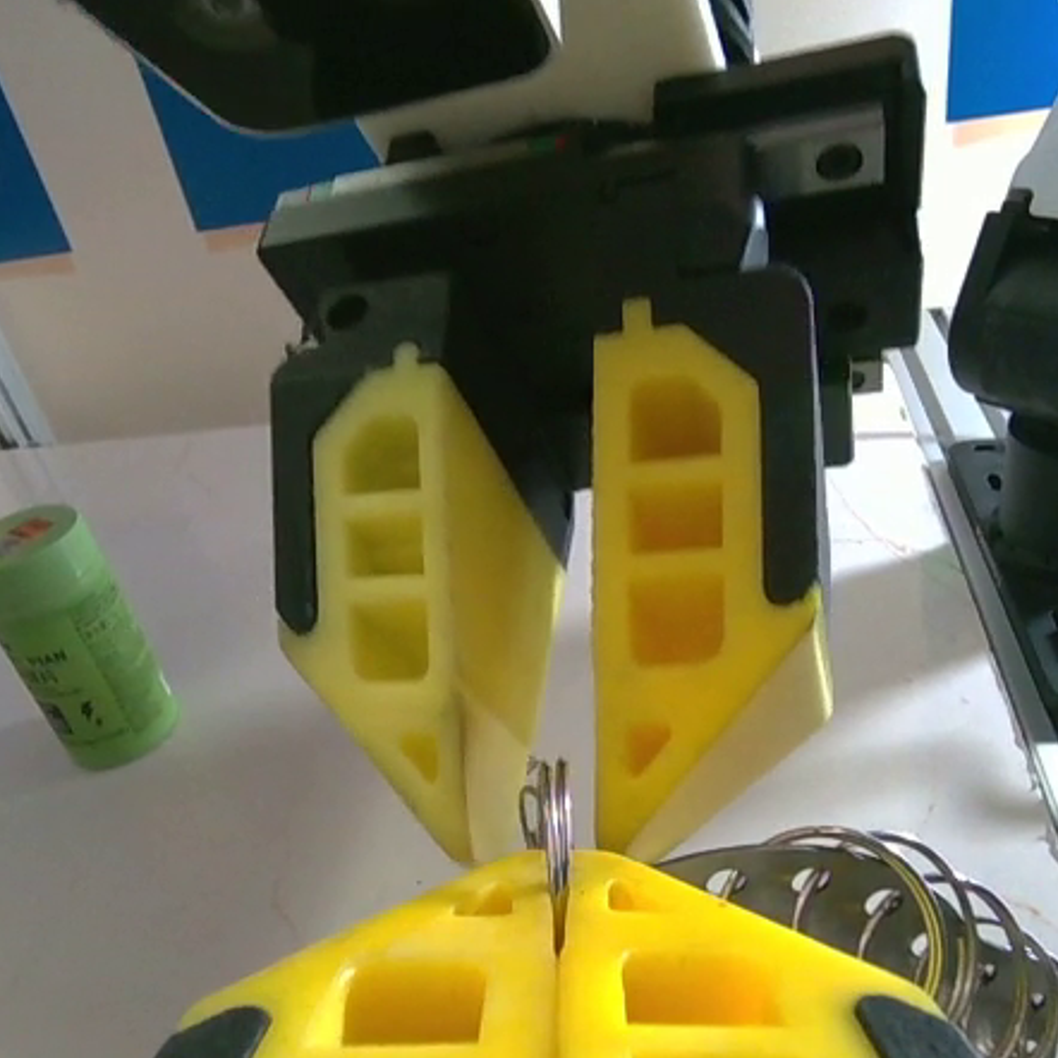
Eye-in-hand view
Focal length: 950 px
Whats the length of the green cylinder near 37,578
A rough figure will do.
11 cm
